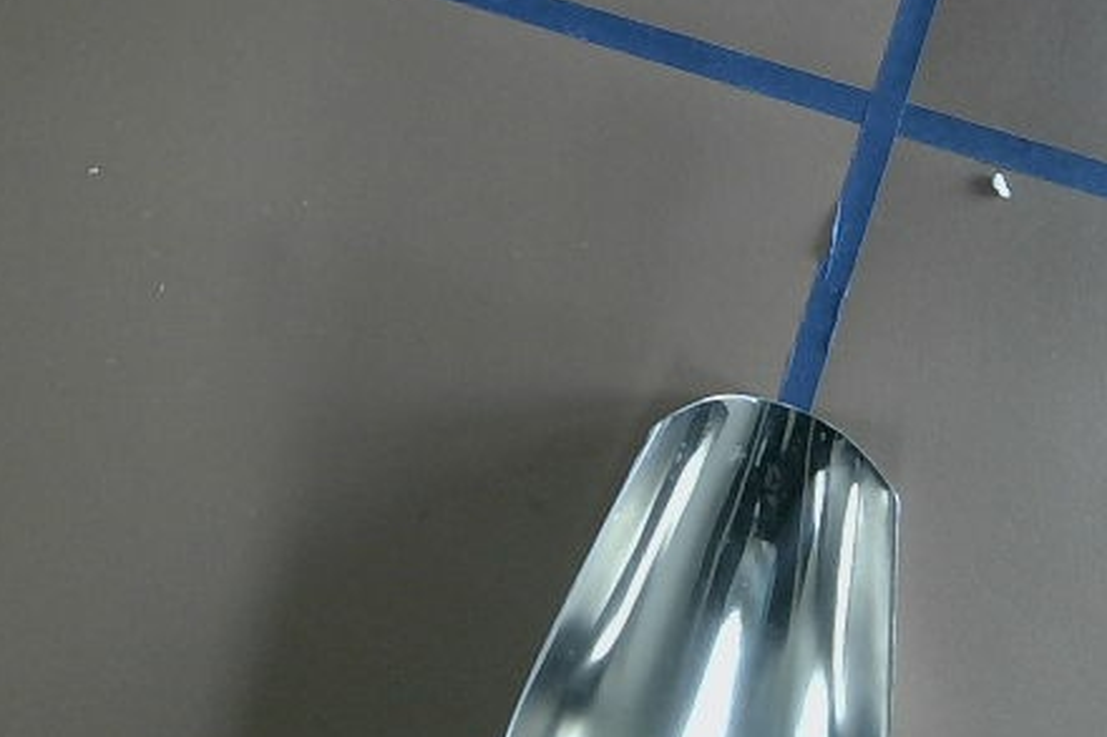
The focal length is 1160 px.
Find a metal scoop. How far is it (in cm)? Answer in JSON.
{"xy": [705, 692], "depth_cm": 30.5}
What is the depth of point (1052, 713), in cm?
33.1
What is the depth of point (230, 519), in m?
0.33
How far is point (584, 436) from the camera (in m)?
0.34
